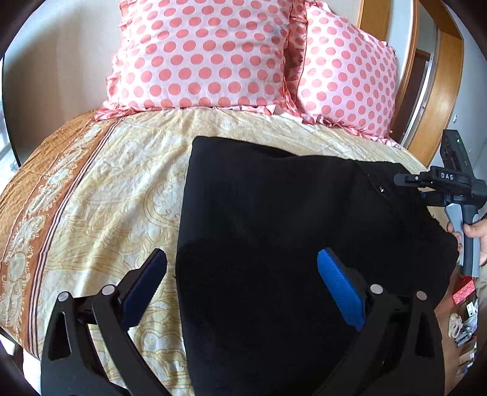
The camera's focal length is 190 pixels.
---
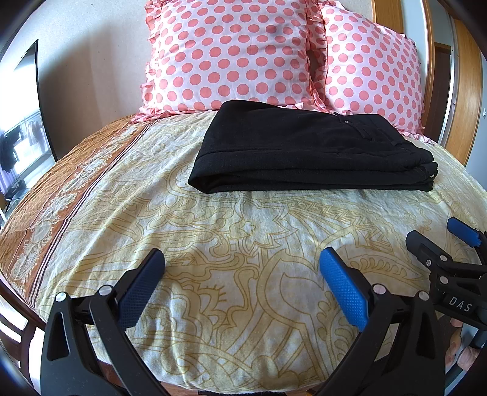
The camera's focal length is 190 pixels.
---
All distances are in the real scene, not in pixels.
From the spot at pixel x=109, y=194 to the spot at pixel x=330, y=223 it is 9 inches.
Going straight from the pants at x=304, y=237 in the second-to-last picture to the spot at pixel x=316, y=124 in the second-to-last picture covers 15 inches.
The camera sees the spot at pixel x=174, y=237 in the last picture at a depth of 5 inches.
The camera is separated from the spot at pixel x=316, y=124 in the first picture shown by 17 inches.
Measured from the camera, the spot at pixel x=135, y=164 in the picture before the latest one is 8 inches away.
